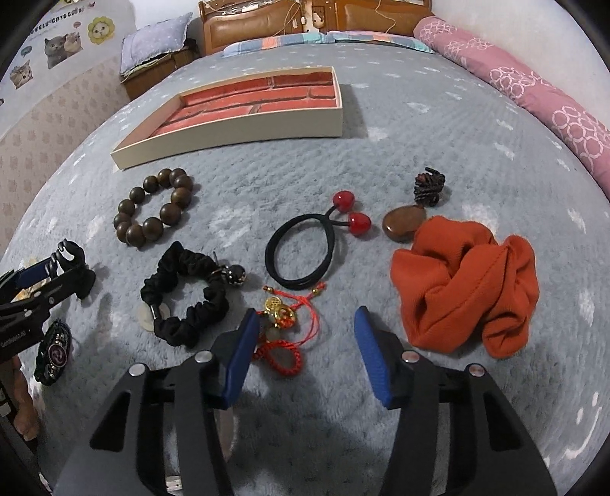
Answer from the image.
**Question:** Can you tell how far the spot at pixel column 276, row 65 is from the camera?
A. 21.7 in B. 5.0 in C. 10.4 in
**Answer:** A

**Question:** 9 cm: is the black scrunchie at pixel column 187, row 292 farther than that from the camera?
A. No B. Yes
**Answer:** B

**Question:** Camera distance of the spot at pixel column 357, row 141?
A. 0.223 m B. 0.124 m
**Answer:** A

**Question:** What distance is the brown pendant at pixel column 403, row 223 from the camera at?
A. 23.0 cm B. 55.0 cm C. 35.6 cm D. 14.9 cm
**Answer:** D

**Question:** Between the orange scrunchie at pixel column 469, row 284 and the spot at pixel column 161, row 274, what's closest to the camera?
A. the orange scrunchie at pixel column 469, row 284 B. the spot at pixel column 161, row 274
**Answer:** A

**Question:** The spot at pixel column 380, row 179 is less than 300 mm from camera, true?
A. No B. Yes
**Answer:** B

